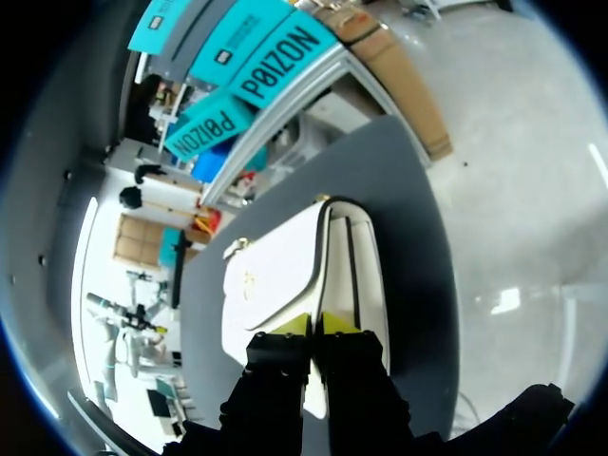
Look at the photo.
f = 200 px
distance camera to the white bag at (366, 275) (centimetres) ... 13.4
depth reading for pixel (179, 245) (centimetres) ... 147.2
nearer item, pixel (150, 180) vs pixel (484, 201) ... pixel (484, 201)
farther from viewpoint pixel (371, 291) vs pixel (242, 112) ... pixel (242, 112)
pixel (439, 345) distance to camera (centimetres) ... 10.5
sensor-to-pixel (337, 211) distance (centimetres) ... 14.5
